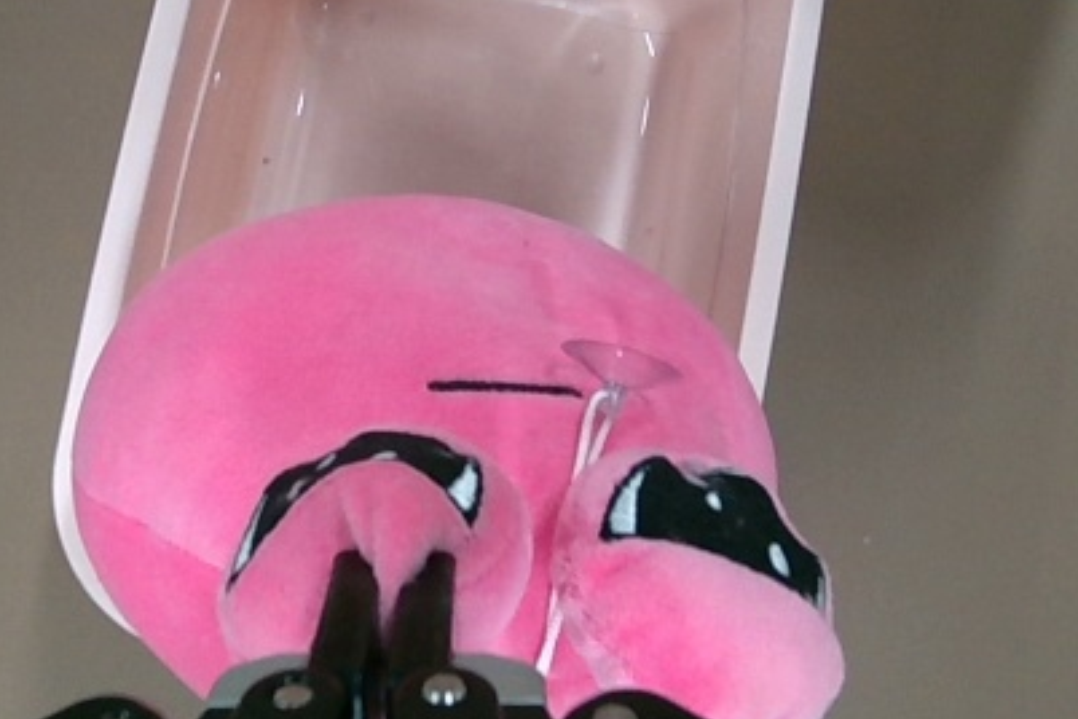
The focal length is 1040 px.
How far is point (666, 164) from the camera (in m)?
0.500
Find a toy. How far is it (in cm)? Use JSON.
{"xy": [387, 376], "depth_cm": 20.8}
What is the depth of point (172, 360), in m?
0.221
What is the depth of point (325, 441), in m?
0.202
